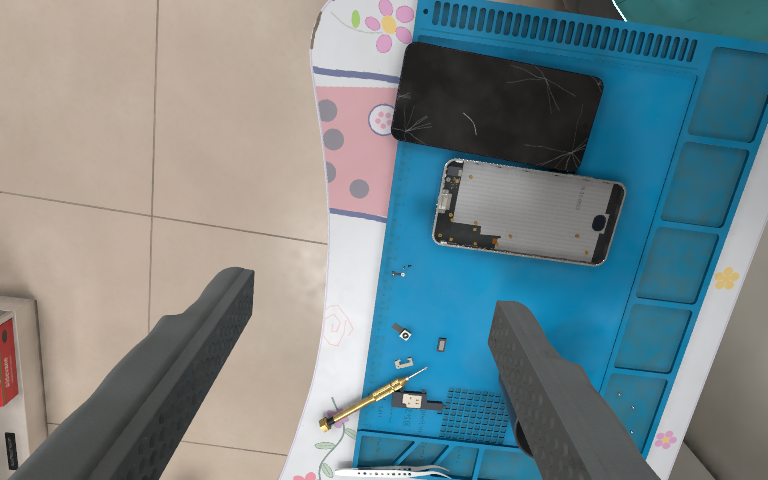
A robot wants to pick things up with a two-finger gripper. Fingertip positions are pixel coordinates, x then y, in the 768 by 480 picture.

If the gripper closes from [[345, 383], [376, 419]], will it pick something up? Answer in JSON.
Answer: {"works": true}

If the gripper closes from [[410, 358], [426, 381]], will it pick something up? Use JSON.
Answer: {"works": false, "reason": "off_balance"}

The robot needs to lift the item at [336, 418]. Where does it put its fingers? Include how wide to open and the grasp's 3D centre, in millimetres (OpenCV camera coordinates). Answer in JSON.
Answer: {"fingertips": [[361, 385], [377, 407]], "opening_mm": 30, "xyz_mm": [-14, 154, 482]}

